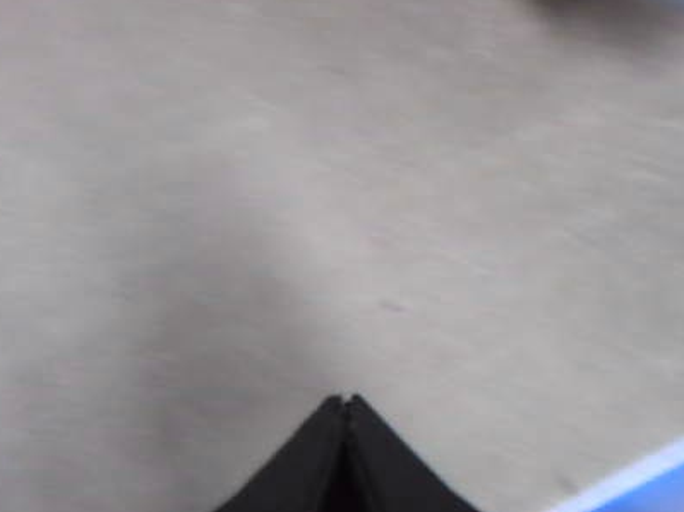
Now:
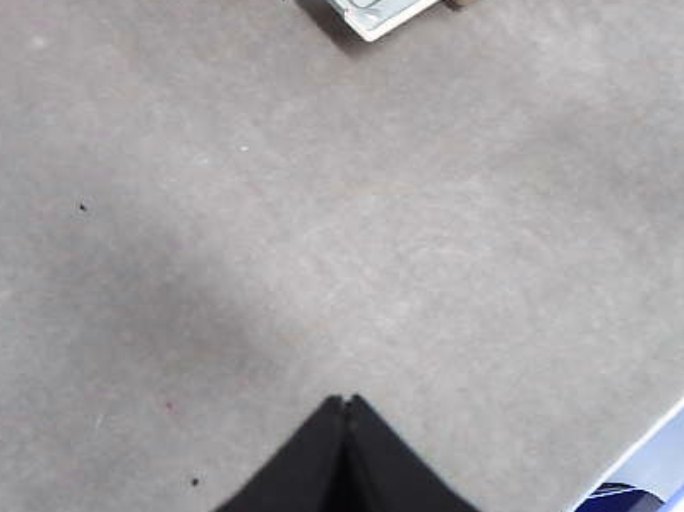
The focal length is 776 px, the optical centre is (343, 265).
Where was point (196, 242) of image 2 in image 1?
[424, 120]
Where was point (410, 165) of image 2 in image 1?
[629, 99]
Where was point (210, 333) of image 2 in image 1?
[423, 195]
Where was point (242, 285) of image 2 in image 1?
[458, 164]
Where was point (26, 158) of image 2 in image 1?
[293, 22]
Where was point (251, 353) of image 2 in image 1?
[455, 221]
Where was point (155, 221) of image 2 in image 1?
[391, 96]
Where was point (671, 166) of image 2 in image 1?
out of view
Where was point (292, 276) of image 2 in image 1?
[503, 167]
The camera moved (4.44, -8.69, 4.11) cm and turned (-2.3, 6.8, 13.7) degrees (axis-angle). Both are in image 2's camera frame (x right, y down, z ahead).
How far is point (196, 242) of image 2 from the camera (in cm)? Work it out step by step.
In image 1: (424, 120)
Lens distortion: small
Corrected for the turn = (424, 120) rotated by (2.3, -6.8, -13.7) degrees = (292, 84)
Disparity in y = 84 - 242 = -158 px
Pixels from centre = 84 - 265 = -181 px
Depth = (focal length * move down - pixels from centre * move ahead) / disparity = (776 * (-8.69) - (-181) * 4.11) / (-158) = (-6743.44 - (-743.91)) / (-158) = -5999.53 / (-158) = 38.0 cm
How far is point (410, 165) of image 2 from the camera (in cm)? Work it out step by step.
In image 1: (629, 99)
Lens distortion: small
Corrected for the turn = (629, 99) rotated by (2.3, -6.8, -13.7) degrees = (482, 21)
Disparity in y = 21 - 165 = -144 px
Pixels from centre = 21 - 265 = -244 px
Depth = (focal length * move down - pixels from centre * move ahead) / disparity = (776 * (-8.69) - (-244) * 4.11) / (-144) = (-6743.44 - (-1002.84)) / (-144) = -5740.6 / (-144) = 39.9 cm
